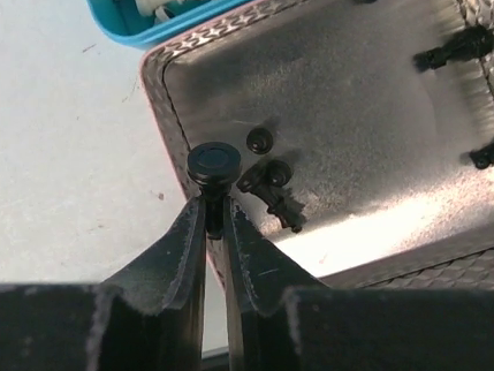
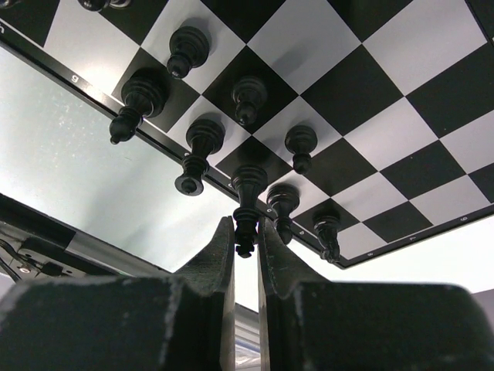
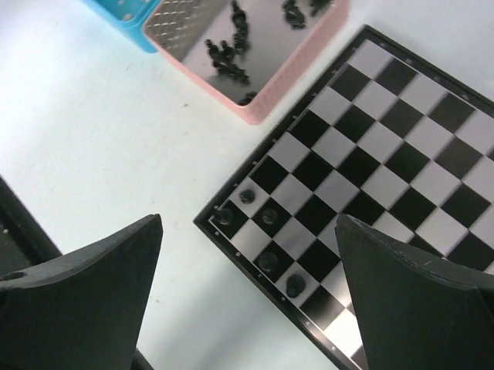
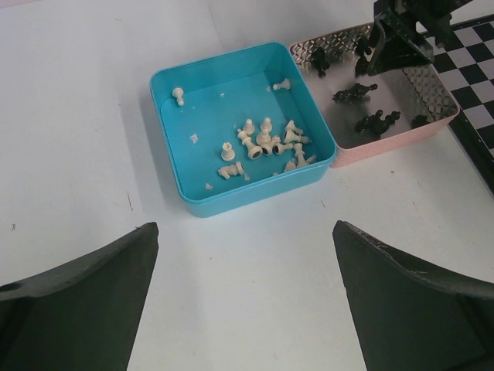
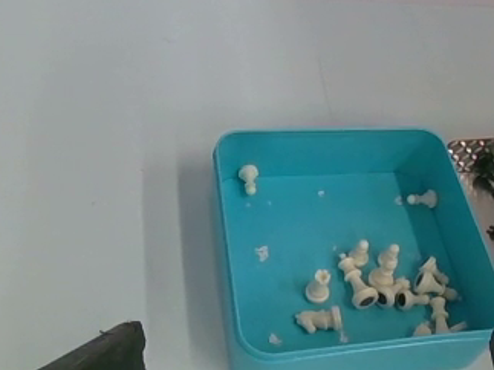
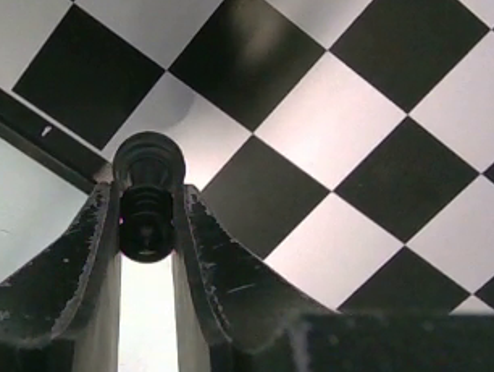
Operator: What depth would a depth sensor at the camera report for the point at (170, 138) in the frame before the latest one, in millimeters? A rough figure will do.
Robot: Roughly 528 mm.
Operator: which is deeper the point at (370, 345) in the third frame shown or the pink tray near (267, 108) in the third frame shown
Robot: The pink tray near (267, 108) in the third frame shown.
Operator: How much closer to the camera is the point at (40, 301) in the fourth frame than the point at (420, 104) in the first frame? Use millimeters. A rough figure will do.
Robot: 192 mm.
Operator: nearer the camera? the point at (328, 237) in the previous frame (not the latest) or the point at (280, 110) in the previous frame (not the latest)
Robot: The point at (328, 237) in the previous frame (not the latest).
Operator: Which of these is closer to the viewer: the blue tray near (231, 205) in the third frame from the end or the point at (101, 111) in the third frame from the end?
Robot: The blue tray near (231, 205) in the third frame from the end.
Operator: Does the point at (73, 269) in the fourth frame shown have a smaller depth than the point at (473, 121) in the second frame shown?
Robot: Yes.
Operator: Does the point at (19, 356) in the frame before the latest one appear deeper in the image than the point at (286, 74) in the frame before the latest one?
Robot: No.
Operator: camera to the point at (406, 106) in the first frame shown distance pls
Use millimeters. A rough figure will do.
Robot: Roughly 258 mm.
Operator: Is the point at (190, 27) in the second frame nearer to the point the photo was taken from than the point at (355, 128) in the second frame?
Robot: Yes.
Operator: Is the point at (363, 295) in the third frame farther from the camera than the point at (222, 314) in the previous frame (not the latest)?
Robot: No.
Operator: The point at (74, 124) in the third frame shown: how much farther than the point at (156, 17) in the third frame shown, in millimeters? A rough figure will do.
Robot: Roughly 55 mm.
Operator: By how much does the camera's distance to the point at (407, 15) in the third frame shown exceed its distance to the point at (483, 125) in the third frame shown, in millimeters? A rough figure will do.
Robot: Roughly 46 mm.
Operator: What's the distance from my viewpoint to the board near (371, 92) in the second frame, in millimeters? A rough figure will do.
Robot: Roughly 129 mm.
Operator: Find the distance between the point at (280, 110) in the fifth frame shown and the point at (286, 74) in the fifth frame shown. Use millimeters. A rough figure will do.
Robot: Roughly 51 mm.
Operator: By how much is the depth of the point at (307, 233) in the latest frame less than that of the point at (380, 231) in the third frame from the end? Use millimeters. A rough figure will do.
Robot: 158 mm.
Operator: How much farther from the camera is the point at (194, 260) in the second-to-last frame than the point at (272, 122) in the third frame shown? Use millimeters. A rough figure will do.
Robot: 110 mm.
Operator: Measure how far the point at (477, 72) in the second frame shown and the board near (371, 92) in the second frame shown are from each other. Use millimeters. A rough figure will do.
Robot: Roughly 40 mm.
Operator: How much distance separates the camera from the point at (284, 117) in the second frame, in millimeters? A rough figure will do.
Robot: Roughly 143 mm.
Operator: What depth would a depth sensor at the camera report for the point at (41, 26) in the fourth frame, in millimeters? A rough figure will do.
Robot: Roughly 475 mm.
